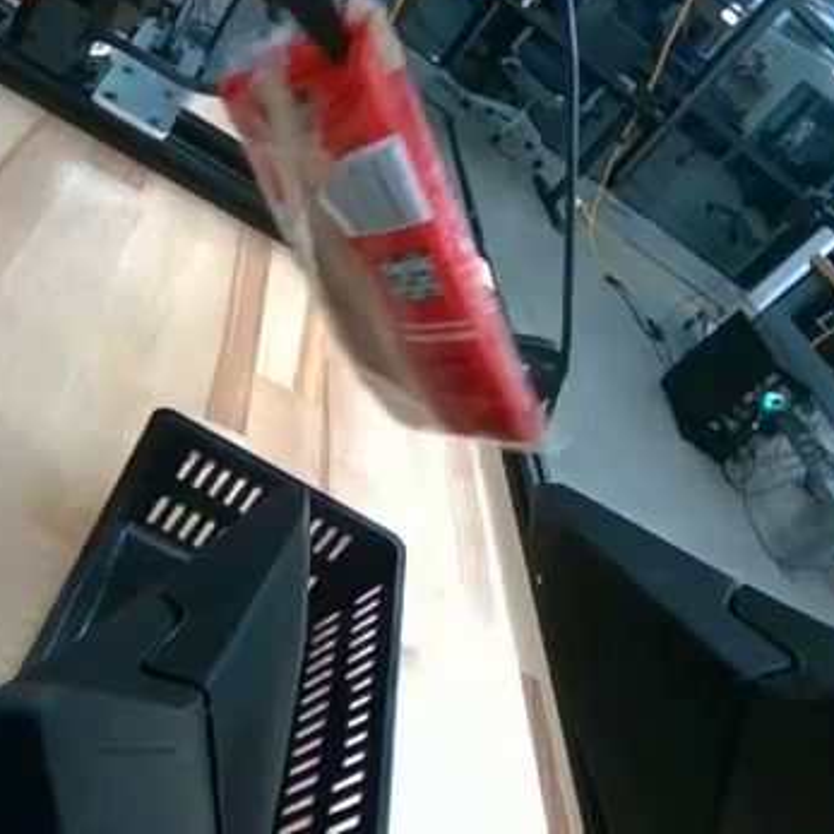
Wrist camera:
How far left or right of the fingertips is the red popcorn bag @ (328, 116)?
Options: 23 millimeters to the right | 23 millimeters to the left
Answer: 23 millimeters to the left
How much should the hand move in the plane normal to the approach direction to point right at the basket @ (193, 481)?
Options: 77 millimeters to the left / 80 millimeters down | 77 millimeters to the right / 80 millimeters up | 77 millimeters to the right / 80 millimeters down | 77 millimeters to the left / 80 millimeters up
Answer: 77 millimeters to the left / 80 millimeters down
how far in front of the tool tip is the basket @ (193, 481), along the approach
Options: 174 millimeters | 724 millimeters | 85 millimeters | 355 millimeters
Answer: 174 millimeters
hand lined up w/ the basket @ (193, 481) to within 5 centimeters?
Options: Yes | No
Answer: No
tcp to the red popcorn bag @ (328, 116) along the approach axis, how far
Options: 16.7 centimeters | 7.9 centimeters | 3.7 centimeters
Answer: 16.7 centimeters
